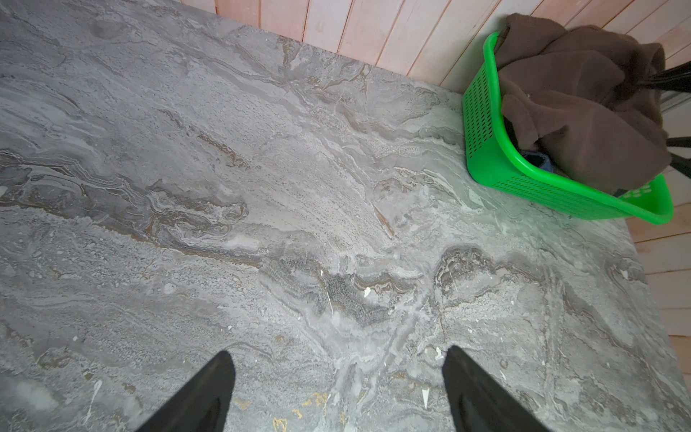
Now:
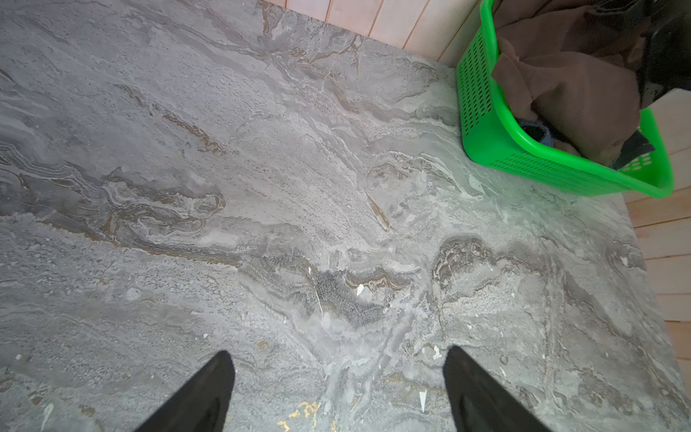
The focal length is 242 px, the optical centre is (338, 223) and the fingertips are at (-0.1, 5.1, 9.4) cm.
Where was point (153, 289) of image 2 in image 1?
[186, 285]
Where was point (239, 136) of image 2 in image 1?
[261, 153]
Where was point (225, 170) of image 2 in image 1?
[249, 182]
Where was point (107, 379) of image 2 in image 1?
[146, 362]
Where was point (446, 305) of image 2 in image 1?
[447, 309]
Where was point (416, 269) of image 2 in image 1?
[419, 275]
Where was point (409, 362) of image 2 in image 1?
[413, 361]
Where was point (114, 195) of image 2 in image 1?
[156, 203]
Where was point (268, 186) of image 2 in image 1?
[285, 197]
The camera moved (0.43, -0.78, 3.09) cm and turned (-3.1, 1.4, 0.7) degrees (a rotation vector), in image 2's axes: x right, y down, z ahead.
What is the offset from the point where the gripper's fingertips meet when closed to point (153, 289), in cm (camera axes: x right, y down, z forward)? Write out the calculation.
Same point in image 1: (186, 285)
Lens distortion: small
With the camera's turn undone = (186, 285) rotated by (3.1, -1.4, -0.7) degrees = (180, 274)
Disparity in x = 180 − 153 = 27 px
Pixels from centre = 180 − 338 = -158 px
Depth = (focal length × move right − pixels from centre × move ahead) / disparity = (242 × 0.43 − (-158) × 3.09) / 27 = (104.06 − (-488.22)) / 27 = 592.28 / 27 = 21.9 cm
Right of the camera ≈ -16.7 cm
Down from the camera ≈ 5.6 cm
Offset = (right, down, depth) − fingertips = (-16.7, 5.6, 21.9) − (-0.1, 5.1, 9.4) = (-16.6, 0.5, 12.5) cm
Between the fingers? no
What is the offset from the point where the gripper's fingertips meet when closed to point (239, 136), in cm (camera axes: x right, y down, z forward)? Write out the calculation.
Same point in image 1: (261, 153)
Lens distortion: small
With the camera's turn undone = (261, 153) rotated by (3.1, -1.4, -0.7) degrees = (252, 139)
Disparity in x = 252 − 239 = 13 px
Pixels from centre = 252 − 338 = -86 px
Depth = (focal length × move right − pixels from centre × move ahead) / disparity = (242 × 0.43 − (-86) × 3.09) / 13 = (104.06 − (-265.74)) / 13 = 369.8 / 13 = 28.4 cm
Right of the camera ≈ -11.7 cm
Down from the camera ≈ -9.5 cm
Offset = (right, down, depth) − fingertips = (-11.7, -9.5, 28.4) − (-0.1, 5.1, 9.4) = (-11.6, -14.6, 19.0) cm
Between the fingers? no
